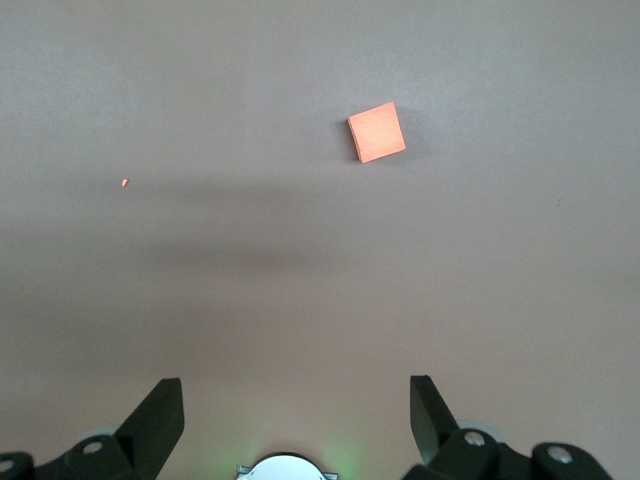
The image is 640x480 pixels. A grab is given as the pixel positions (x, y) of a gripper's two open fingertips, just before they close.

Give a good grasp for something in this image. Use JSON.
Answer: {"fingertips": [[346, 142], [403, 124]]}

